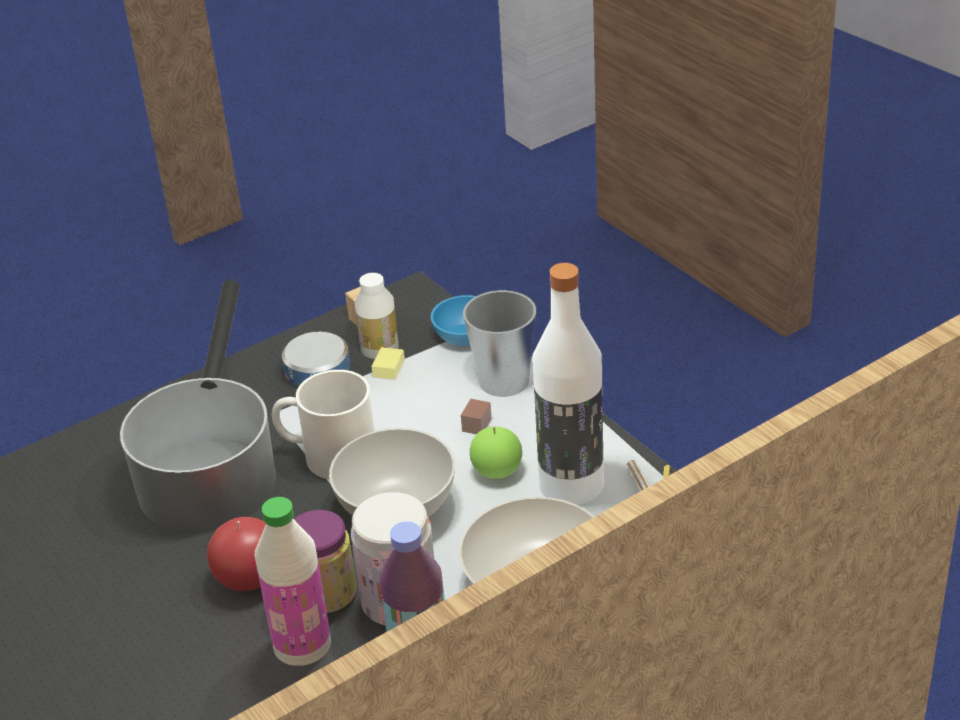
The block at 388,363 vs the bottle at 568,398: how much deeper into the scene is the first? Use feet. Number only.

1.0

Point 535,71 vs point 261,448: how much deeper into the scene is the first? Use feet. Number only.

7.3

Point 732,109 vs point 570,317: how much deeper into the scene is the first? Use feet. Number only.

5.3

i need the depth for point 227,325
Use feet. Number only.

6.6

